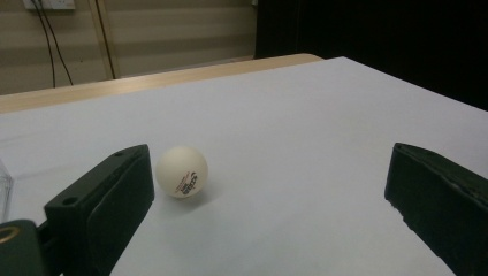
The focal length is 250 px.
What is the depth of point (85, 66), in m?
1.251
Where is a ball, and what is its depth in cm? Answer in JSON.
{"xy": [182, 173], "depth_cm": 17.9}
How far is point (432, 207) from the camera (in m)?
0.067
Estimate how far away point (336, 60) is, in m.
0.523
